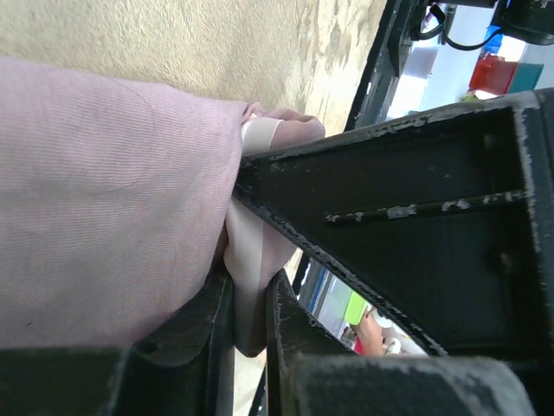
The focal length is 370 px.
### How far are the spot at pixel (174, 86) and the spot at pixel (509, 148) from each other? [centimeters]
The distance separating the spot at pixel (174, 86) and the spot at pixel (509, 148) is roughly 8.2 cm.

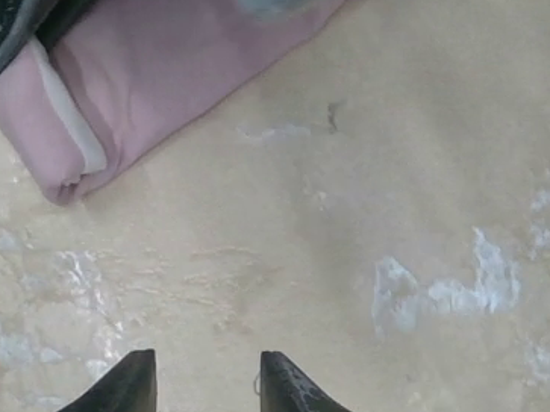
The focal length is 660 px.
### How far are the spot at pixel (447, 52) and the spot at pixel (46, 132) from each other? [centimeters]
The distance separating the spot at pixel (447, 52) and the spot at pixel (46, 132) is roughly 16.6 cm.

